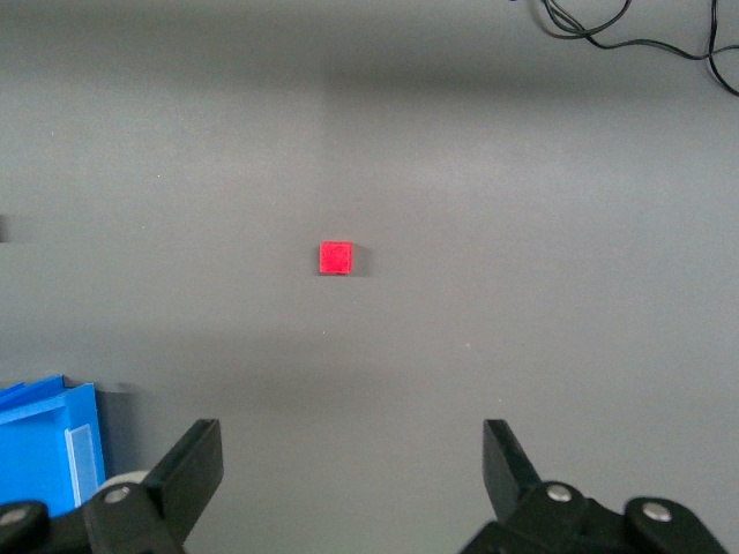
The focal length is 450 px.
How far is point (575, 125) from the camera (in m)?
0.553
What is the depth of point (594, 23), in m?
0.542
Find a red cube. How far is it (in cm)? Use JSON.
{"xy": [335, 262], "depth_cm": 57.7}
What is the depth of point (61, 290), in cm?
60.4
